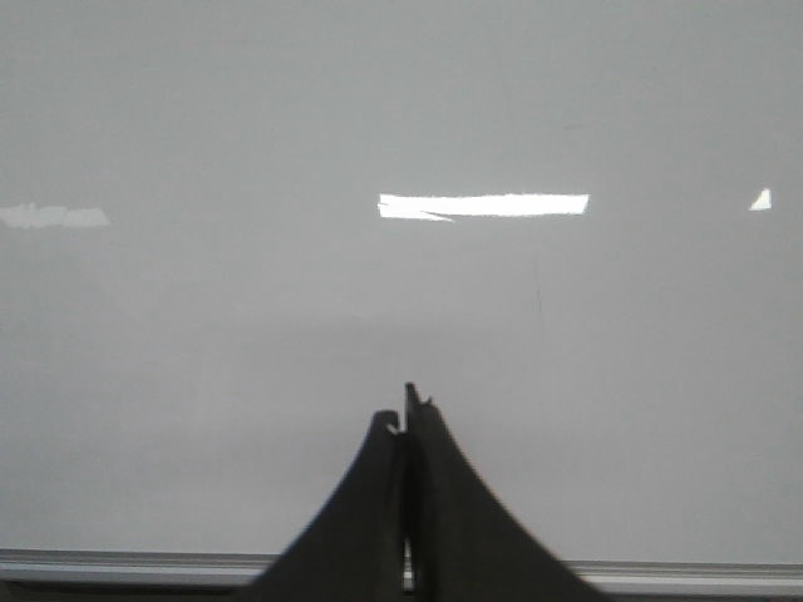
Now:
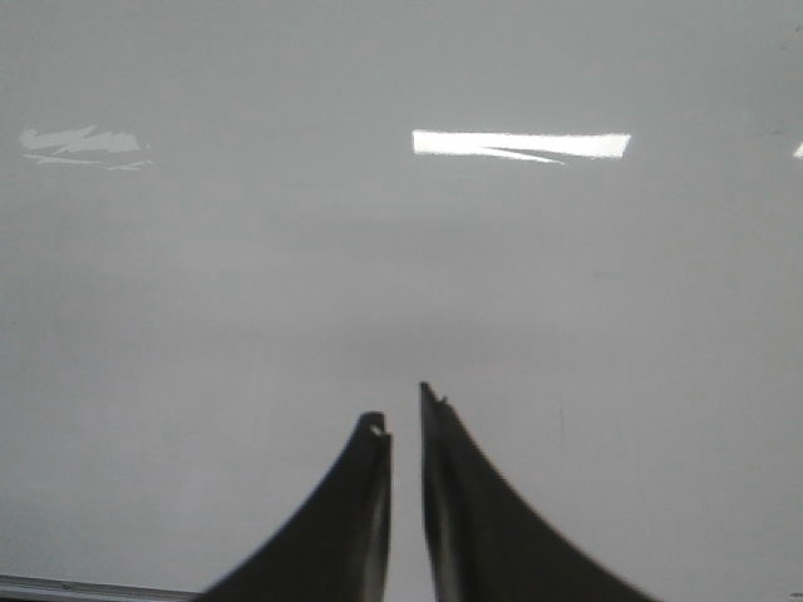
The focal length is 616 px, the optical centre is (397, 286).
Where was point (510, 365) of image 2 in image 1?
[473, 243]
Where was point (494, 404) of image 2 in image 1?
[458, 291]
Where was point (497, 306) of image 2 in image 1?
[456, 175]
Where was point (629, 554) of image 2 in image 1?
[626, 467]
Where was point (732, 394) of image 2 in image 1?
[727, 261]
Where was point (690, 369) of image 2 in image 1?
[678, 234]
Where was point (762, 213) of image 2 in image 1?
[740, 54]
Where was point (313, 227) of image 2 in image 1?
[242, 95]
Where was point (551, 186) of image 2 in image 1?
[509, 34]
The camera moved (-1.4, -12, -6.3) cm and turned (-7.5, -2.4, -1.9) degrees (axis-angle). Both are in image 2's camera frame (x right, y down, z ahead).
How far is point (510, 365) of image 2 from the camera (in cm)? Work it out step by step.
In image 1: (473, 243)
Lens distortion: small
Without the rotation = (473, 243) rotated by (7.5, 2.4, 1.9) degrees = (504, 163)
Disparity in y = 163 - 365 = -202 px
Pixels from centre = 163 - 286 = -123 px
Depth = (focal length · move down - pixels from centre · move ahead) / disparity = (616 · (-12) - (-123) · (-6.3)) / (-202) = (-7392 - 774.9) / (-202) = -8166.9 / (-202) = 40.4 cm
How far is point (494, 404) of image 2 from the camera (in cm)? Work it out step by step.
In image 1: (458, 291)
Lens distortion: small
Without the rotation = (458, 291) rotated by (7.5, 2.4, 1.9) degrees = (486, 212)
Disparity in y = 212 - 404 = -192 px
Pixels from centre = 212 - 286 = -74 px
Depth = (focal length · move down - pixels from centre · move ahead) / disparity = (616 · (-12) - (-74) · (-6.3)) / (-192) = (-7392 - 466.2) / (-192) = -7858.2 / (-192) = 40.9 cm
